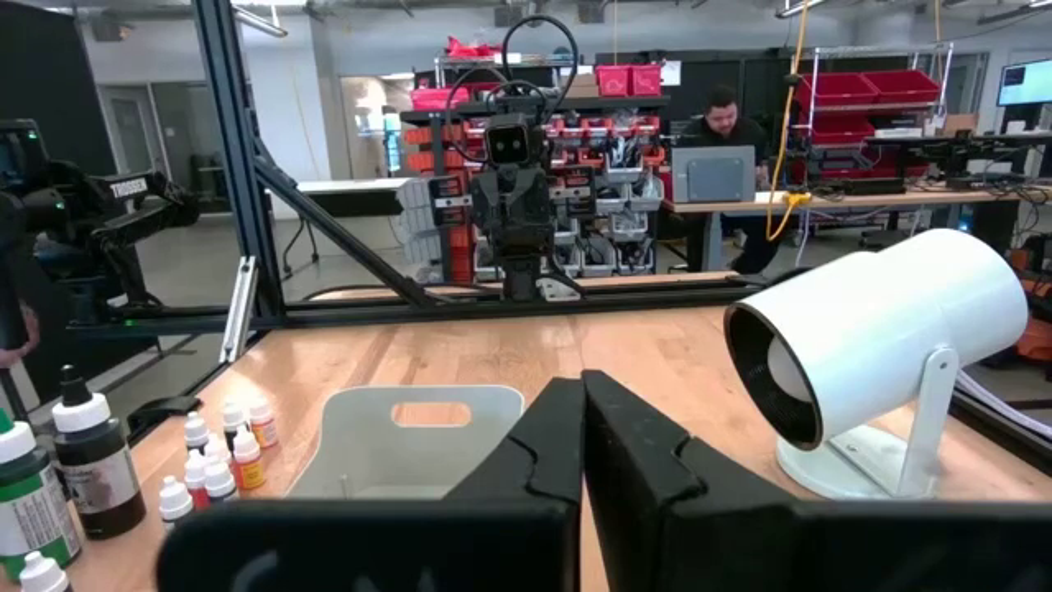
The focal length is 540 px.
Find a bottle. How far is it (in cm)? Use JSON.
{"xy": [92, 453], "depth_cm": 34.3}
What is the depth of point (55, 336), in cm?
230.3
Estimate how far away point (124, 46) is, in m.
4.08
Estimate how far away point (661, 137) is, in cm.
226.7
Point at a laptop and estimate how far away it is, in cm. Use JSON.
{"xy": [714, 171], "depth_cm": 220.2}
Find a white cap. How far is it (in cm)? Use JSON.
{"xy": [176, 502], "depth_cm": 34.3}
